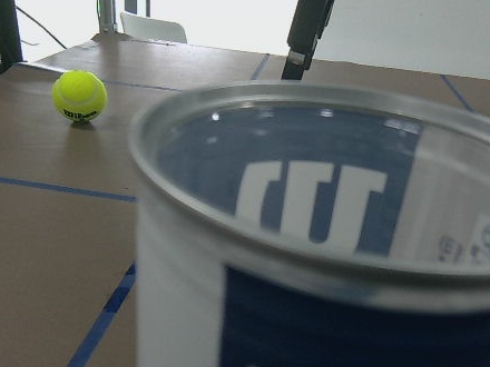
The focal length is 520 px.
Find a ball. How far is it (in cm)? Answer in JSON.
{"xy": [78, 90], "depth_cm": 65.9}
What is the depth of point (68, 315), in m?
0.356
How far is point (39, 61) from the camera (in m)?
0.943
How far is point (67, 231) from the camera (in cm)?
45.0
